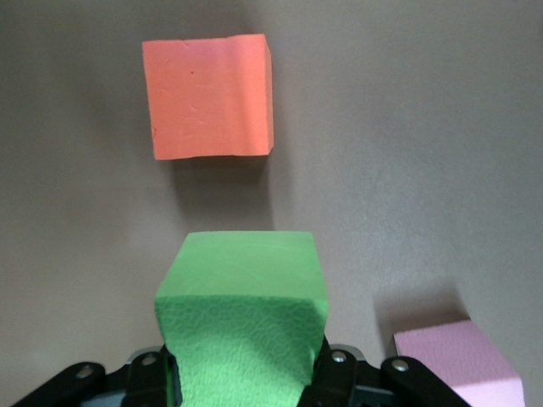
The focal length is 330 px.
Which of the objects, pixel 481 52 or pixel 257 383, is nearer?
pixel 257 383

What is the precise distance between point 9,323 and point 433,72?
0.386 metres

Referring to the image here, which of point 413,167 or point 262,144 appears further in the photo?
point 413,167

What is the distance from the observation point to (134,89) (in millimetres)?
229

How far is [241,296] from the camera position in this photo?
10.8cm

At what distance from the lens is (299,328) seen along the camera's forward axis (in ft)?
0.362

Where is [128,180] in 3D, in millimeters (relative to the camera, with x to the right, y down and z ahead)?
(-106, -17, 246)

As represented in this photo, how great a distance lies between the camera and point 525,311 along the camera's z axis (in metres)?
0.248

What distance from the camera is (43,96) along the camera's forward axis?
0.773 feet

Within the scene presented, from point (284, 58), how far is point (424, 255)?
17.1 centimetres

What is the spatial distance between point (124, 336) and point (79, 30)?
236 mm

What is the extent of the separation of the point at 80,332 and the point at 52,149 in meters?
0.154

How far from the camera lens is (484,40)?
20.7 cm

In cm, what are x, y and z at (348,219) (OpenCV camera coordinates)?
(5.5, 1.2, 24.1)

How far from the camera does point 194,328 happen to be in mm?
112

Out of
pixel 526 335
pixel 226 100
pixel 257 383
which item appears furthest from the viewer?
pixel 526 335

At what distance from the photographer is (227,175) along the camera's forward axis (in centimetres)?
23.9

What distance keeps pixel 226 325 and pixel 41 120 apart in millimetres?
223

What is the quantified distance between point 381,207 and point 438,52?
0.350 ft

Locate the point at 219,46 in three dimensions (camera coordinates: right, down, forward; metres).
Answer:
(-0.025, -0.077, 0.162)

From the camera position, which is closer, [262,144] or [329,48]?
[262,144]

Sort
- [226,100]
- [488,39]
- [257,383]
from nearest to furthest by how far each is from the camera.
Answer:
[257,383] < [226,100] < [488,39]

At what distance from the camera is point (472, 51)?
20.9 centimetres
